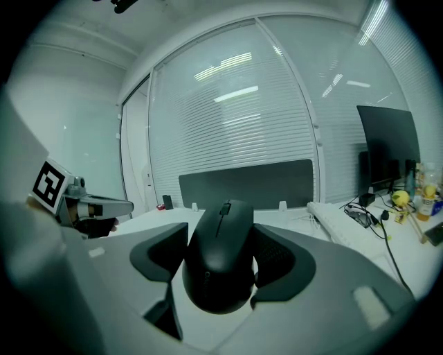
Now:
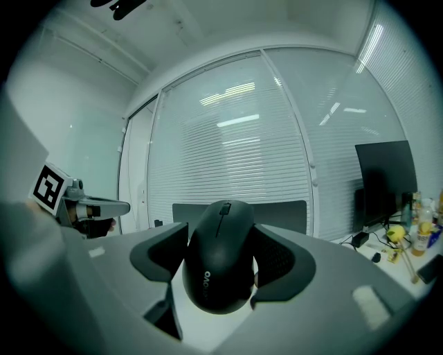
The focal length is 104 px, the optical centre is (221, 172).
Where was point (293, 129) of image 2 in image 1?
[294, 98]
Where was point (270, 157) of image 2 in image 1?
[272, 126]
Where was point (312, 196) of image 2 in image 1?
[316, 165]
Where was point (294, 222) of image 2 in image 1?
[300, 188]
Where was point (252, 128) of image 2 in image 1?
[253, 98]
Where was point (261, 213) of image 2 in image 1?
[266, 182]
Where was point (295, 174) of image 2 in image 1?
[298, 142]
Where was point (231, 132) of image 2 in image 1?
[231, 103]
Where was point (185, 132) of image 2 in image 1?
[183, 109]
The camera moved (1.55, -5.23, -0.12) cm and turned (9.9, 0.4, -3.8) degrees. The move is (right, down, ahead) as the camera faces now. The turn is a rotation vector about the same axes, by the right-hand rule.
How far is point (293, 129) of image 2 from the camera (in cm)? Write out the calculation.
In image 1: (294, 98)
Lens distortion: too large to triangulate
Estimated depth ≈ 48.9 cm
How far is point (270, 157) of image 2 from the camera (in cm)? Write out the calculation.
In image 1: (272, 126)
Lens distortion: too large to triangulate
Estimated depth ≈ 51.9 cm
